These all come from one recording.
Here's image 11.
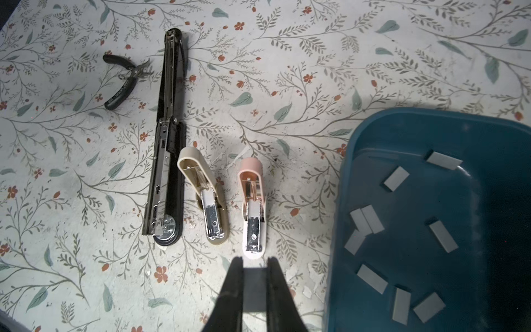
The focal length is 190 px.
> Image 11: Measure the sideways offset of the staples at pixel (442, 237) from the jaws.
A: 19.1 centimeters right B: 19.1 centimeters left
A
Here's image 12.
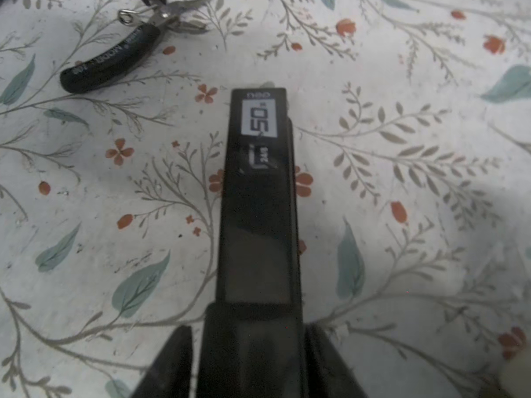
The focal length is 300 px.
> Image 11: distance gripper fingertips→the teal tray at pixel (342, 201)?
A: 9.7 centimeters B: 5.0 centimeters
A
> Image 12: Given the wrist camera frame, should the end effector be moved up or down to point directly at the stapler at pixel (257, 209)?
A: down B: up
B
